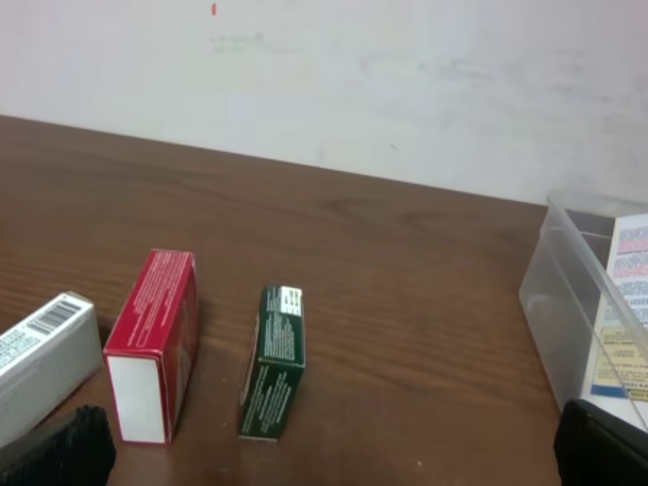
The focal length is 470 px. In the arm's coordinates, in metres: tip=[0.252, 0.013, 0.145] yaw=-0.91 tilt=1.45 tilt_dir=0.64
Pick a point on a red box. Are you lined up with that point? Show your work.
Red box: at (151, 349)
Going straight down, the gripper lands: below the picture
Error right in the picture: about -0.069 m
Error up in the picture: about 0.102 m
Picture right, in the arm's axes = (cos(yaw), sin(yaw)) = (cos(-0.91), sin(-0.91)) = (0.614, -0.790)
Picture up, in the arm's axes = (-sin(yaw), cos(yaw)) = (0.790, 0.614)
Move = error right * picture right + error up * picture up = -0.069 * (0.614, -0.790) + 0.102 * (0.790, 0.614) = (0.038, 0.117) m
New position = tip + move = (0.252, 0.013) + (0.038, 0.117) = (0.290, 0.130) m
Distance to move = sqrt(0.038^2 + 0.117^2) = 0.123 m
Lined up (within 0.02 m)? 0.123 >= 0.02, so no
